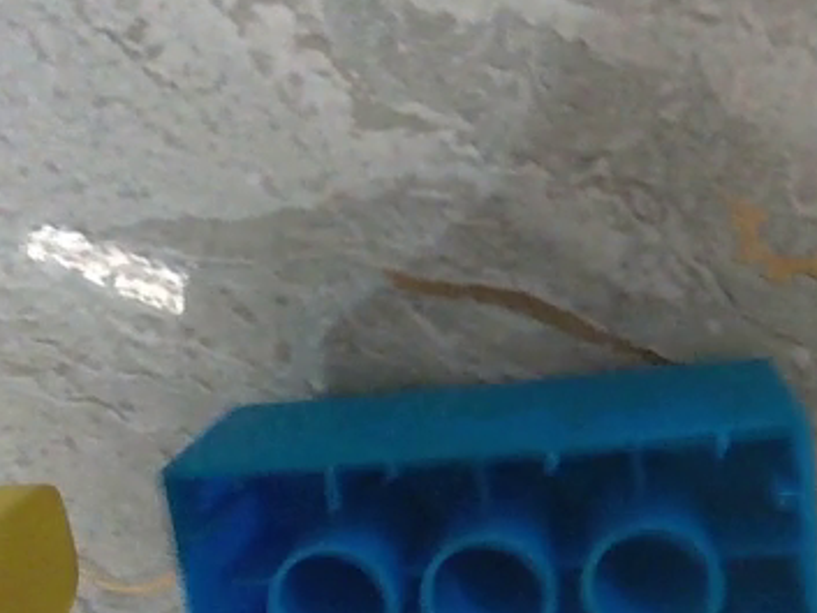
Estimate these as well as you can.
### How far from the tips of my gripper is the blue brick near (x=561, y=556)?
0.8 centimeters

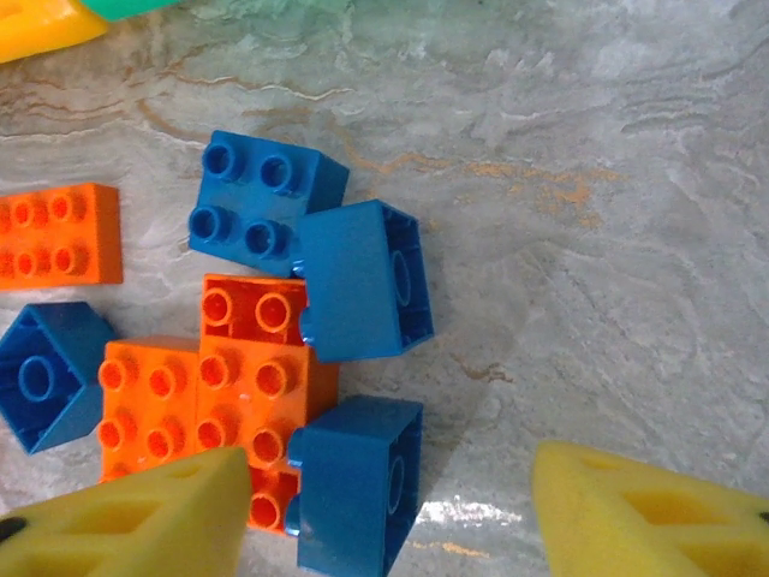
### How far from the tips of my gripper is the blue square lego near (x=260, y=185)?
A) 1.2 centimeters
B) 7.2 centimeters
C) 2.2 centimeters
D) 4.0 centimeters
B)

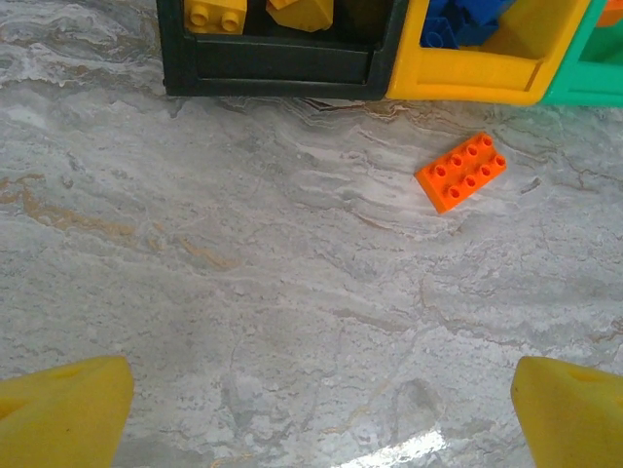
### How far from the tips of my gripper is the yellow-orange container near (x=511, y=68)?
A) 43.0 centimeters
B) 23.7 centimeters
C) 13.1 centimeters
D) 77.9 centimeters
B)

